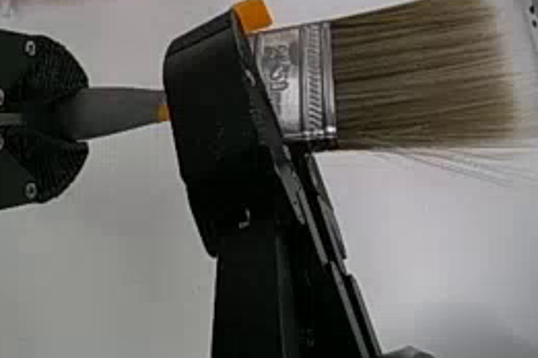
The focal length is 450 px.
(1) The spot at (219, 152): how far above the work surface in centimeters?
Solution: 19.5 cm
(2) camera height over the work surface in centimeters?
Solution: 30.8 cm
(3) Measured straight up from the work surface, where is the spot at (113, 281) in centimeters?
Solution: 0.0 cm
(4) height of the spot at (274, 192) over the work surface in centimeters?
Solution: 20.2 cm
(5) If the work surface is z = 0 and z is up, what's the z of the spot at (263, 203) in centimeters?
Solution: 20.0 cm
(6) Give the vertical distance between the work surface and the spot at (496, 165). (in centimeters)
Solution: 0.0 cm
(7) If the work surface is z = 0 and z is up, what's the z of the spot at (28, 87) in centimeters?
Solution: 14.2 cm
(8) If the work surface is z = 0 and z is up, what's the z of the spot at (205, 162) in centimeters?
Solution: 19.3 cm
